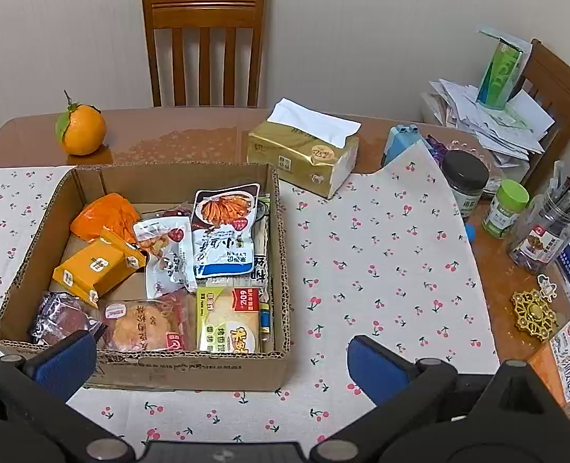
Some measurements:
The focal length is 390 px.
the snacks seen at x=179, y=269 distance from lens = 38.3 centimeters
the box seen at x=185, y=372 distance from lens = 29.4 centimeters
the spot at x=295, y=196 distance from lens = 53.2 centimeters
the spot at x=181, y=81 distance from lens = 119.0 centimeters
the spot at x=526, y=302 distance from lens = 43.7 centimeters
